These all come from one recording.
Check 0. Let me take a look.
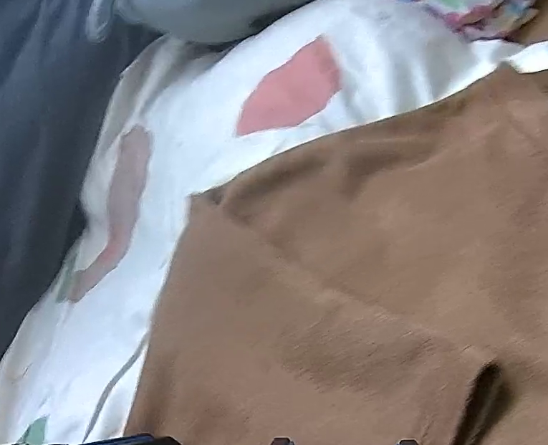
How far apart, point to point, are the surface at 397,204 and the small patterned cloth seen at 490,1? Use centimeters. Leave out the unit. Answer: 20.4
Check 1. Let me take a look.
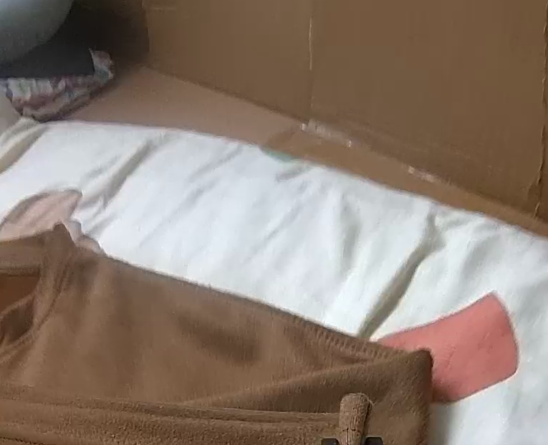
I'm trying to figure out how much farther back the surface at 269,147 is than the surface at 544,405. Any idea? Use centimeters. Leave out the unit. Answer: 23.9
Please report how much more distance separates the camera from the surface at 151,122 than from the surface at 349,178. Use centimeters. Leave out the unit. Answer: 16.4
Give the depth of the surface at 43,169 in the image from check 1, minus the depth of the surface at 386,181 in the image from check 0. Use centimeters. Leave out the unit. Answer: 17.0
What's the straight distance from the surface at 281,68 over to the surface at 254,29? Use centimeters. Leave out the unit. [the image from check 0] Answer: 8.1
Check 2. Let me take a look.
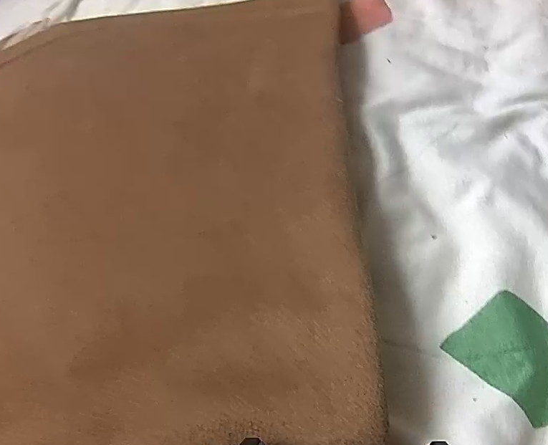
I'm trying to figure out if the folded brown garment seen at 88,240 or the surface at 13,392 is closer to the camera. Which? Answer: surface at 13,392
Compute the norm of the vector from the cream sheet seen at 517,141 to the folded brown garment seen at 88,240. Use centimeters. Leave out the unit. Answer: 21.4
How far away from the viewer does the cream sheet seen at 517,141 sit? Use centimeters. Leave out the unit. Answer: 24.3
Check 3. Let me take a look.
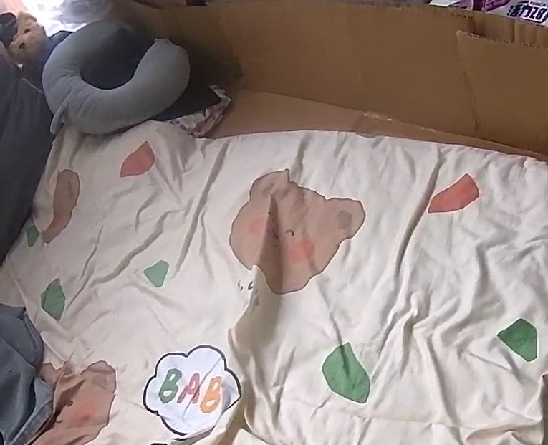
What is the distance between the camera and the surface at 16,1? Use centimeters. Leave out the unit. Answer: 100.7
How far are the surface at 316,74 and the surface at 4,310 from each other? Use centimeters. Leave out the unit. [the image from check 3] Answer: 67.5
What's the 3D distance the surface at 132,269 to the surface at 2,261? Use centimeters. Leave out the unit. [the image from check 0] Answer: 19.0
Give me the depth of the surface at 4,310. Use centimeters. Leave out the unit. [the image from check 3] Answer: 83.0
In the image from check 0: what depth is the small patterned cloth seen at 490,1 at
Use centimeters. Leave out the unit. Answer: 32.9
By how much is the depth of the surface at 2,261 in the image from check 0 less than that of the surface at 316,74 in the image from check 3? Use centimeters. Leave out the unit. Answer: 47.6
